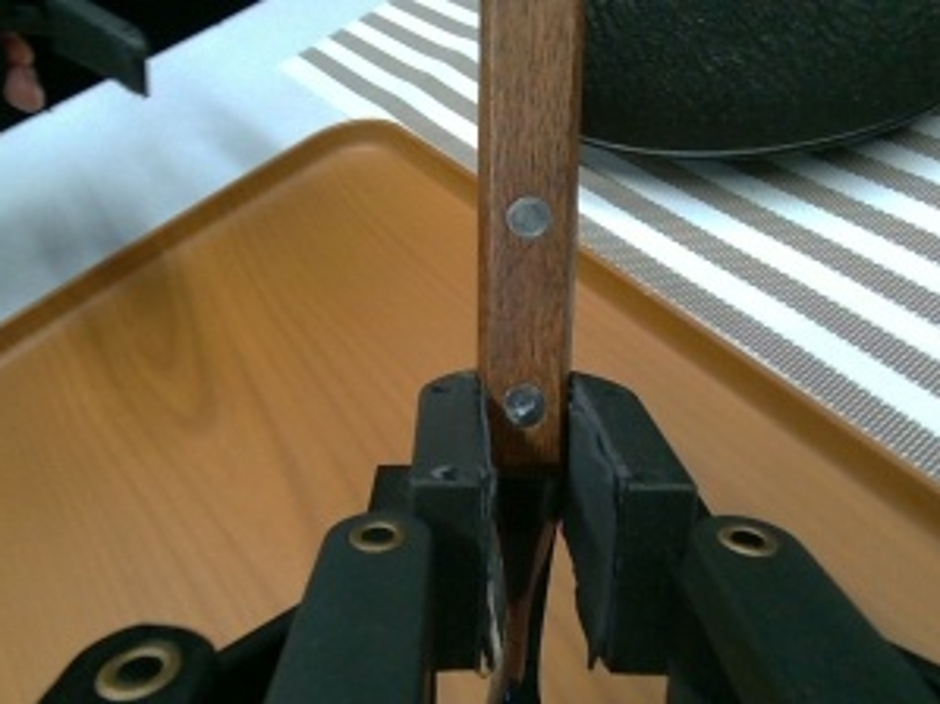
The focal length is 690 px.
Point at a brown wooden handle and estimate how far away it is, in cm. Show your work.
Location: (542, 161)
Opposite edges: (479, 234), (577, 236)
Apparent span = sqrt((577 - 479)^2 + (236 - 234)^2) = 98 px
Real span ≈ 1.2 cm
Distance = focal length * real span / apparent span = 690 * 1.2 / 98 = 8.4 cm
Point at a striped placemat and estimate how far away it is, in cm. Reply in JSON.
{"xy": [897, 262], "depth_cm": 22.6}
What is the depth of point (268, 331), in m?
0.268
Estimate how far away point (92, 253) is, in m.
0.340
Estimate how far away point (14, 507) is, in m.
0.245
